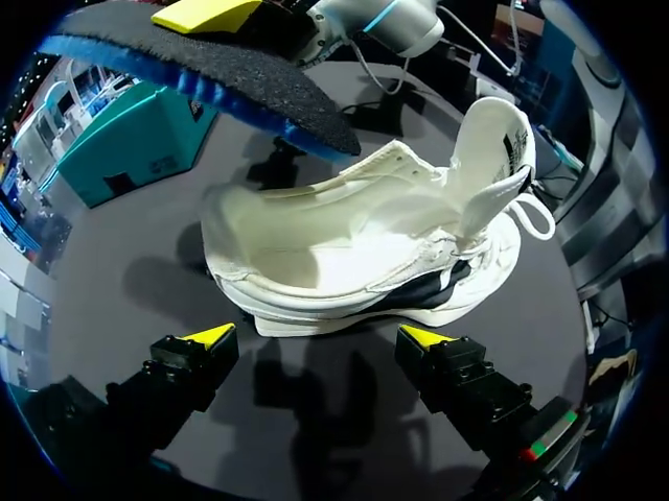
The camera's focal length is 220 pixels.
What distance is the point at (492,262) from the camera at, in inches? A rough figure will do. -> approximately 6 inches
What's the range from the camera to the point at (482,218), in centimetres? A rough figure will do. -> approximately 9 centimetres
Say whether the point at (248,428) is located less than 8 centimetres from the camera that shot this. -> no
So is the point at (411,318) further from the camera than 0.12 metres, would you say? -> yes
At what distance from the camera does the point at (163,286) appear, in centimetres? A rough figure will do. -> approximately 19 centimetres
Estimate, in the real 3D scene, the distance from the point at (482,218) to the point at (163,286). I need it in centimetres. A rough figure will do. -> approximately 28 centimetres
